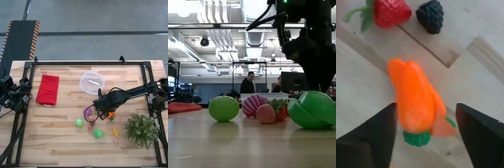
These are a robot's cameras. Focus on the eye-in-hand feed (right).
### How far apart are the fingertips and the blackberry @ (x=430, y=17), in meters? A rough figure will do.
Estimated at 0.07 meters.

